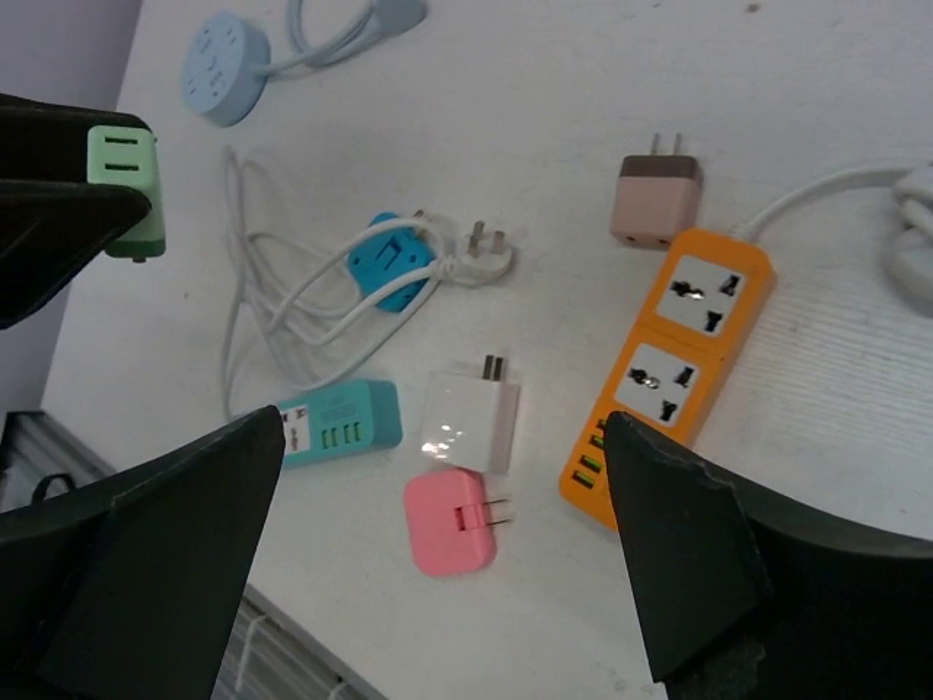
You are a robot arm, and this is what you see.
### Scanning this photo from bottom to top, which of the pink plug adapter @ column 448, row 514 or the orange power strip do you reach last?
the orange power strip

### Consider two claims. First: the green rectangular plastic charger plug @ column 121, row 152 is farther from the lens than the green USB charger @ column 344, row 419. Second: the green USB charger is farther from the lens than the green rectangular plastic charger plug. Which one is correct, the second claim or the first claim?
the second claim

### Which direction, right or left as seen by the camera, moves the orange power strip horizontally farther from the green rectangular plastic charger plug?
right

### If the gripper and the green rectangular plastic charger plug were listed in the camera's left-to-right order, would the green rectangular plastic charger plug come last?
no

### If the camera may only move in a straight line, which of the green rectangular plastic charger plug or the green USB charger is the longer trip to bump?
the green USB charger

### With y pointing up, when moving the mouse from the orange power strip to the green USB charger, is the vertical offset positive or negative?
negative

